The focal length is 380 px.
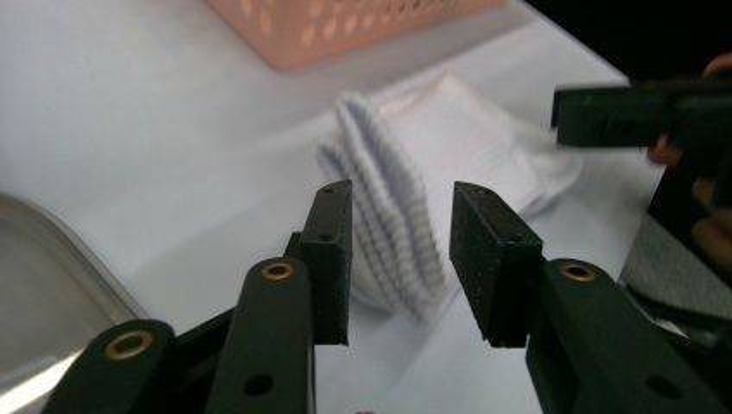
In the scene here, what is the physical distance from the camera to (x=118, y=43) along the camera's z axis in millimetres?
169

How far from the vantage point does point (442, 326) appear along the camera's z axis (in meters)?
0.146

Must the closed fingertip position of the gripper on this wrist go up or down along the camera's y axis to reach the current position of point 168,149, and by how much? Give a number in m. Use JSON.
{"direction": "up", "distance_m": 0.025}

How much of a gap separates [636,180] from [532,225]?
0.119 meters

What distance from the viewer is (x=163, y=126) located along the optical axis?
0.502ft

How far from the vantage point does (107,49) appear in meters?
0.165

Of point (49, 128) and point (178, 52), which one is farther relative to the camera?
point (178, 52)

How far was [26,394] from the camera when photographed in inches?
3.69

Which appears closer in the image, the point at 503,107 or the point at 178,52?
the point at 178,52

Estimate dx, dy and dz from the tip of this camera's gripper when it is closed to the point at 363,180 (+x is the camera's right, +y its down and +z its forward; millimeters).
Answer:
(-11, -11, 21)

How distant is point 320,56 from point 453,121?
81 millimetres

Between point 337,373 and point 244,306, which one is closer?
point 244,306

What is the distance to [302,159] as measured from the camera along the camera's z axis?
16.8cm

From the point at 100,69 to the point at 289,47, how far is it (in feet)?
0.265

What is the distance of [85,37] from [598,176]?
0.955ft

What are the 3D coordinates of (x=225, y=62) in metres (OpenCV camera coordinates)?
(-0.070, -0.071, 0.185)

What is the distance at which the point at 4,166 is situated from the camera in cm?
12.4

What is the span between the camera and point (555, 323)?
6.4cm

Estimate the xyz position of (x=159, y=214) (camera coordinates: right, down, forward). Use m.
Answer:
(-0.073, 0.003, 0.133)

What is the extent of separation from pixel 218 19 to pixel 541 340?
0.214 metres

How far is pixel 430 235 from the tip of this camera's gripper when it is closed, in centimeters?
1.5

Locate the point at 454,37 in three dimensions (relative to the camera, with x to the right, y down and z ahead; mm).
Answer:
(67, -128, 280)

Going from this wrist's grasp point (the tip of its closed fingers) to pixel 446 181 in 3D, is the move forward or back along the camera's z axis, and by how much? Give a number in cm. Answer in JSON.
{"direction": "forward", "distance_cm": 5.7}

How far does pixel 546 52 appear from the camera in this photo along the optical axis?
1.050ft

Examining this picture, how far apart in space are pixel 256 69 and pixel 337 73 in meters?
0.045

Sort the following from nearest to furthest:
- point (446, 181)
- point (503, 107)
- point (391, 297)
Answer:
point (391, 297) → point (446, 181) → point (503, 107)

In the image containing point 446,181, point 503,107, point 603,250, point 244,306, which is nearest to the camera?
point 244,306
